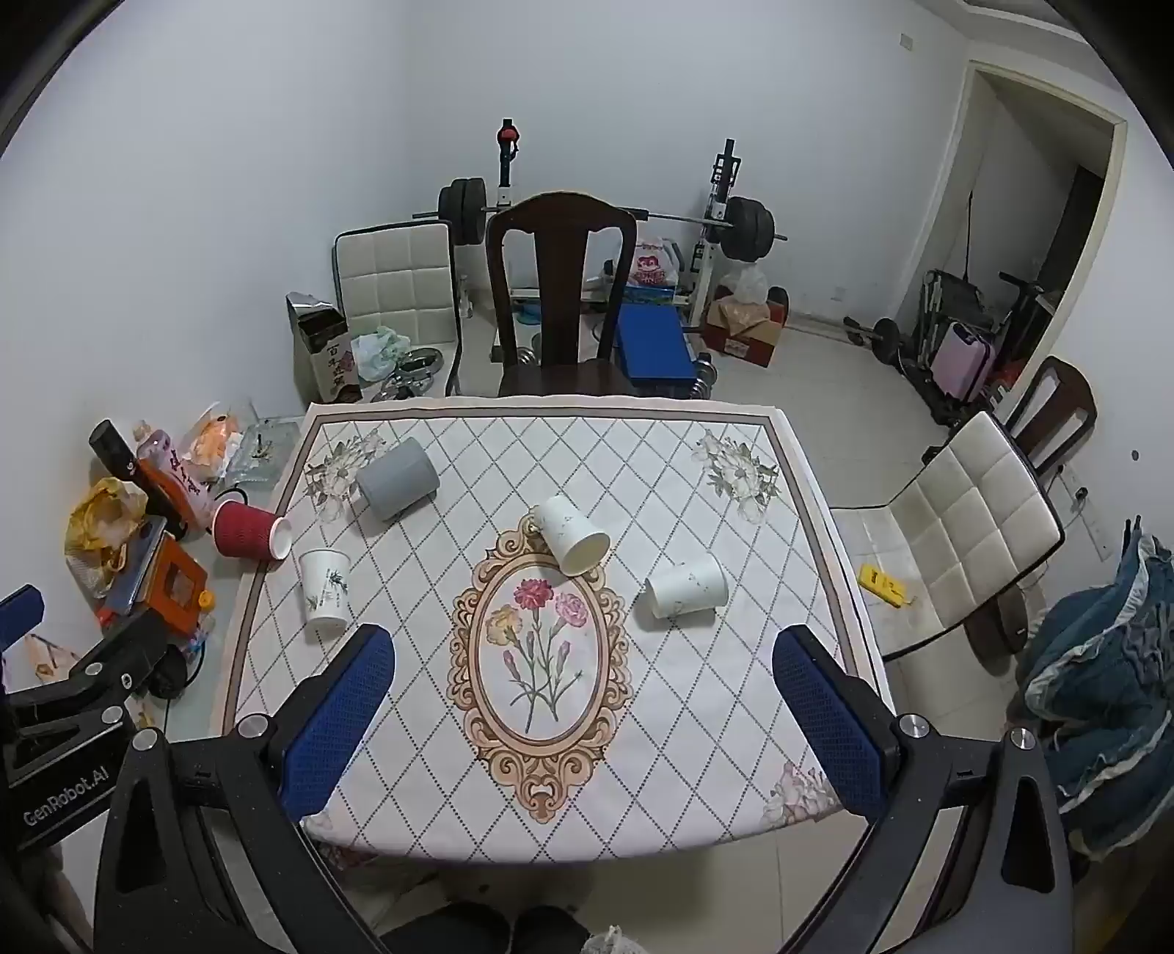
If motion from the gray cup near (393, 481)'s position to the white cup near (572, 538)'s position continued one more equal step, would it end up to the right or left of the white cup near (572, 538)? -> right
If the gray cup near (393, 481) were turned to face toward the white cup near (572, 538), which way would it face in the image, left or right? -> right
